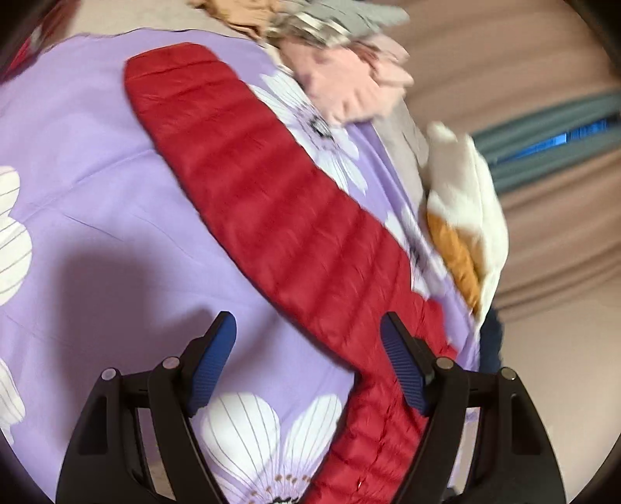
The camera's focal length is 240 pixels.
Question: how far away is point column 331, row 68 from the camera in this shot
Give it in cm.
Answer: 29.9 cm

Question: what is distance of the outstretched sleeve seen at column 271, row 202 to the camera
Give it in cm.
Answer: 18.9 cm

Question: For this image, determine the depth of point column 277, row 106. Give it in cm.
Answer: 27.2 cm

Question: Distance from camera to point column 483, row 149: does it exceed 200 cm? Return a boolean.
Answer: false

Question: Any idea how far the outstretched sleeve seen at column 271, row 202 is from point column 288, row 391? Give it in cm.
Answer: 15.5 cm

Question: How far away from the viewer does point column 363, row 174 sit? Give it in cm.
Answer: 41.4 cm

